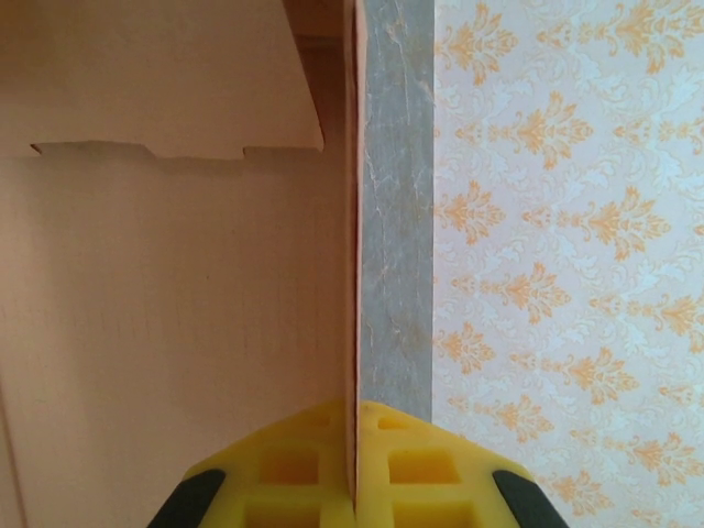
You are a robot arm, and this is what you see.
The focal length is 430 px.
Could you tell me how far apart the spot at pixel 239,359 and the spot at pixel 639,304 really are? Give it in m.
0.357 meters
From the spot at pixel 378,72, how far is the spot at pixel 190,238? Give it in m.
0.211 meters
The spot at pixel 639,304 is how far from the camera? Give it in m.
0.358 meters
Is the spot at pixel 378,72 more remote from the camera than the spot at pixel 239,359?
yes
How far is the spot at pixel 631,29 from the spot at pixel 34,199? Give it in m.
0.372 meters
